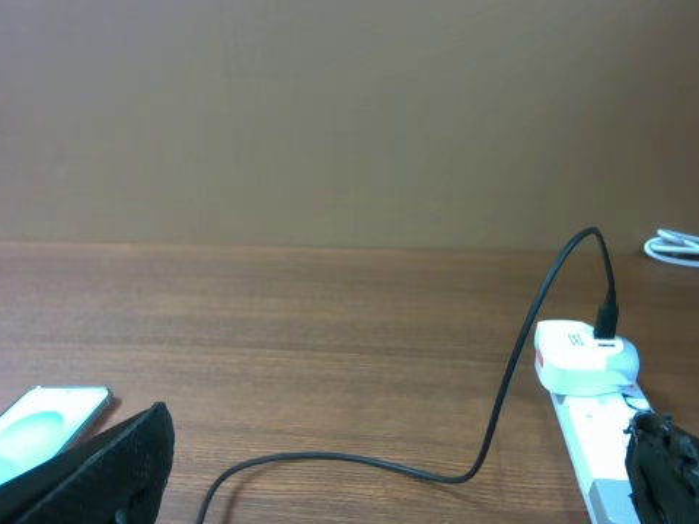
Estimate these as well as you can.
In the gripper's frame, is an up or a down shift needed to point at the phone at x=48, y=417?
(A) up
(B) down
B
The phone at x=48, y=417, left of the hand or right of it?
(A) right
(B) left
B
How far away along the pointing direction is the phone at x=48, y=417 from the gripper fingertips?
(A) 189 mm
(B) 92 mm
A
